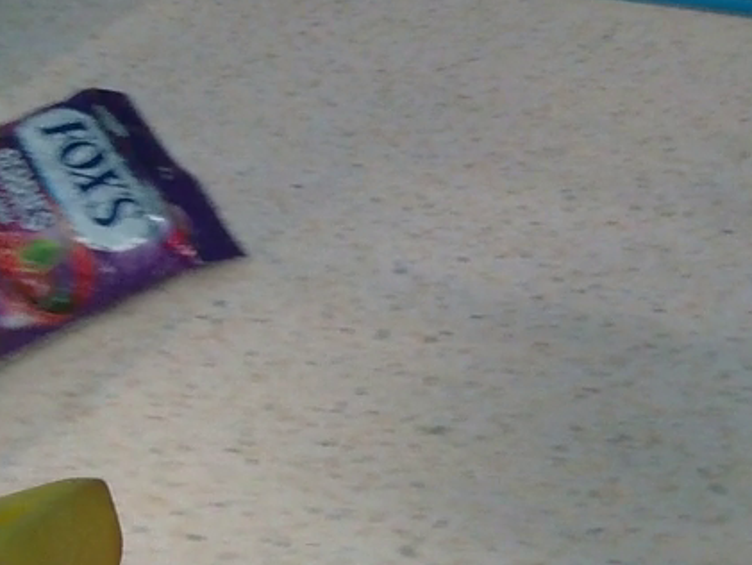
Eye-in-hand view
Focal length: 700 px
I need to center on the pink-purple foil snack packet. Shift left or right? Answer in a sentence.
Horizontally, the pink-purple foil snack packet is offset from the gripper to the left.
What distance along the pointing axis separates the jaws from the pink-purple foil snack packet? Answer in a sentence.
The approach depth from the fingertips to the pink-purple foil snack packet is about 180 millimetres.
